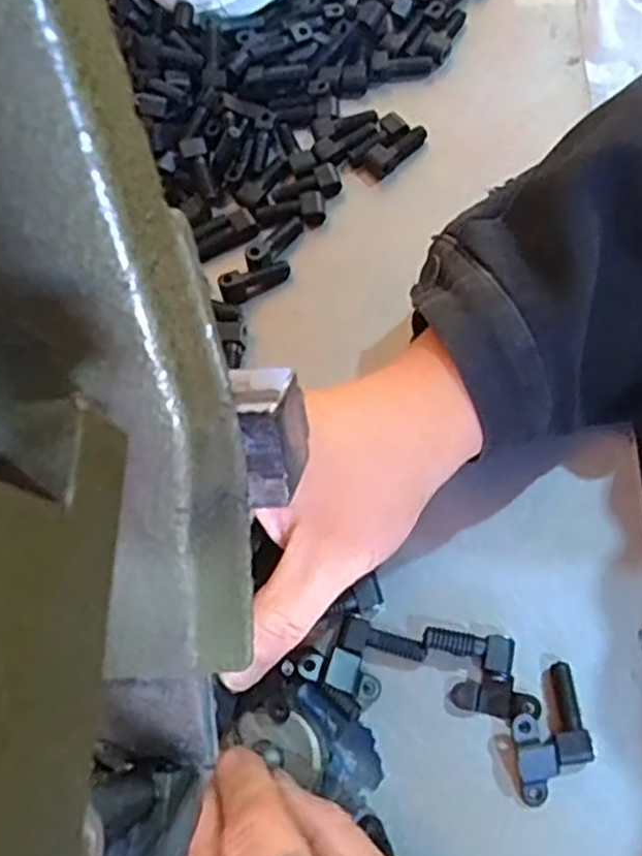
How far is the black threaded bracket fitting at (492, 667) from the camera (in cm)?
29.3
